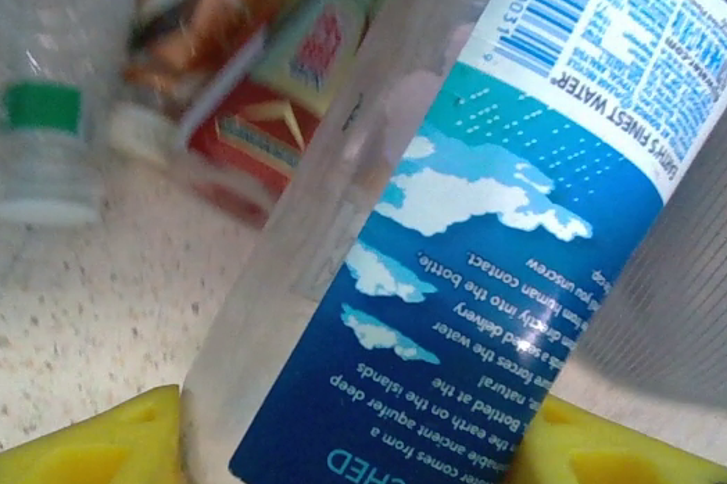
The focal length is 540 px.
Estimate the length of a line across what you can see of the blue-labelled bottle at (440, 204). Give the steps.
Physical size ~ 4.7 cm
Opposite edges: (319, 132), (603, 301)
Apparent size = sqrt((603 - 319)**2 + (301 - 132)**2) = 330 px
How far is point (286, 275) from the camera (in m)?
0.076
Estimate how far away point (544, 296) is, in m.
0.069
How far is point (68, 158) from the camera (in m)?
0.201
